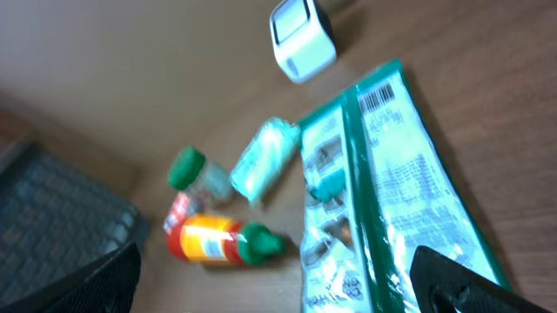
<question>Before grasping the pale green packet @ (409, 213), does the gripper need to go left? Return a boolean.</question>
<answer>false</answer>
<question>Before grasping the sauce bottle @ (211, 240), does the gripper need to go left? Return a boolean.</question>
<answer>true</answer>
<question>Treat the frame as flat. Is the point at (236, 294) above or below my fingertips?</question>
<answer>below</answer>
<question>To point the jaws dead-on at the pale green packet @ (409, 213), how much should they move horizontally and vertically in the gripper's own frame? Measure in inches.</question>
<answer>right 3.6 inches; down 1.7 inches</answer>
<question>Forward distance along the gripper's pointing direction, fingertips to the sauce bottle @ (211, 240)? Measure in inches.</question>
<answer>6.6 inches</answer>
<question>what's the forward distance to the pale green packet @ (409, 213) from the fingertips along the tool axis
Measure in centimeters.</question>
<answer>8.7 centimeters</answer>
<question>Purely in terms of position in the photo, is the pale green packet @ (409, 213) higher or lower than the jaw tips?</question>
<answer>higher</answer>
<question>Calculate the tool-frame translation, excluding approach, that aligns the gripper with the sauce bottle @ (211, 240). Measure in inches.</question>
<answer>left 2.8 inches; down 5.5 inches</answer>
